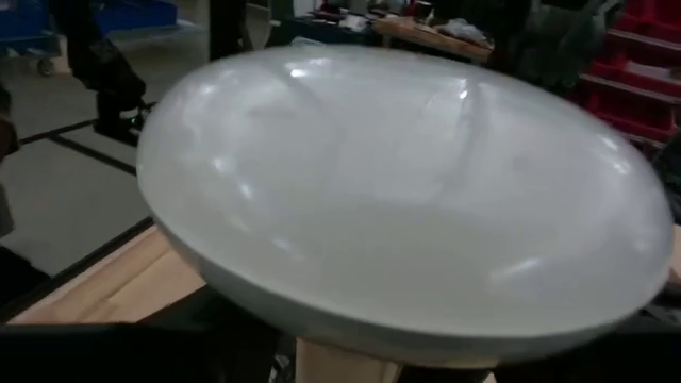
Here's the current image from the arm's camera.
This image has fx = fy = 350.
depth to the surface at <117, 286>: 39.2 cm
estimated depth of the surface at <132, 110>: 65.1 cm
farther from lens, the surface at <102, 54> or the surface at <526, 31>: the surface at <102, 54>
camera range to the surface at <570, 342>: 5.2 cm
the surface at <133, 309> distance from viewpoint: 37.3 cm
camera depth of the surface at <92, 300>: 37.2 cm
